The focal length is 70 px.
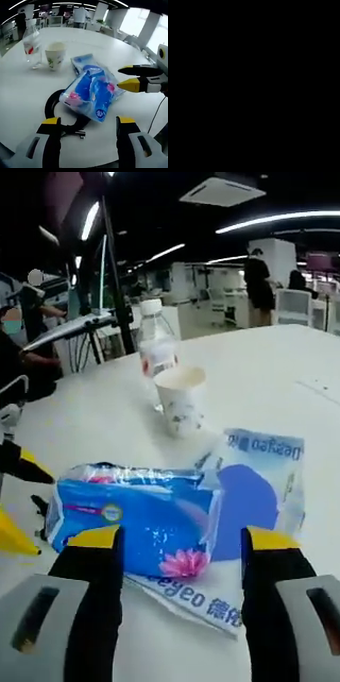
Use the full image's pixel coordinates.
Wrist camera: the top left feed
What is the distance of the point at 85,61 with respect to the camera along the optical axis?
0.284 m

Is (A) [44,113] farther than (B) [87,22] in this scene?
No

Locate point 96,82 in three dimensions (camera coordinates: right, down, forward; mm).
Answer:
(32, -3, 183)

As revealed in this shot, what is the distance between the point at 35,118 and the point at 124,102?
26.2cm

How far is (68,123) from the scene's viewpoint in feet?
0.485

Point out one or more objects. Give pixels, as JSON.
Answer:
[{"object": "blue pack", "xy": [90, 92]}]

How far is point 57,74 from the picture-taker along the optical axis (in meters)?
0.232

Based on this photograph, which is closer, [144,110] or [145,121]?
[145,121]

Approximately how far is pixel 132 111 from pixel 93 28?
3.084 m

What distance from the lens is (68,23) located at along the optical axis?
2.258 m

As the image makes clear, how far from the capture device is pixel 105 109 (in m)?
0.152

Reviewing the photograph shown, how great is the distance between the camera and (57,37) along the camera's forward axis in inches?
17.65

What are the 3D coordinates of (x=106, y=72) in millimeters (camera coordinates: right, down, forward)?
(83, -42, 269)

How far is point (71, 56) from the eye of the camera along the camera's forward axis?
1.007 feet

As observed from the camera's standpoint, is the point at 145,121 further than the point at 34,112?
Yes

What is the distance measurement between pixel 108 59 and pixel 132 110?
0.913ft

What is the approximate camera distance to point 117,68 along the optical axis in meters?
0.333

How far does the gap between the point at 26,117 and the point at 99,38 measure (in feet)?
2.542
